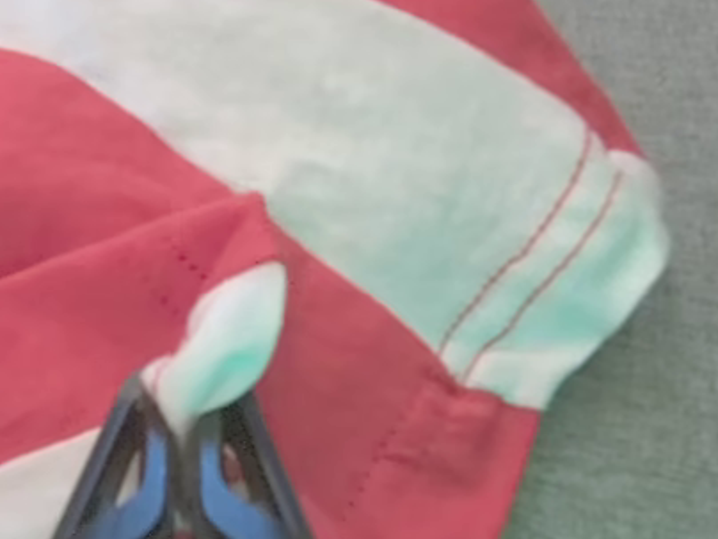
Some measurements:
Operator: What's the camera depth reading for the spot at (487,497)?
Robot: 4.6 in
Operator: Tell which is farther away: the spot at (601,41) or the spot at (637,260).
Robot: the spot at (601,41)
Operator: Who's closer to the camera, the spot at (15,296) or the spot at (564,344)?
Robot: the spot at (15,296)
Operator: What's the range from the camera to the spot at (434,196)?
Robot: 5.1 in
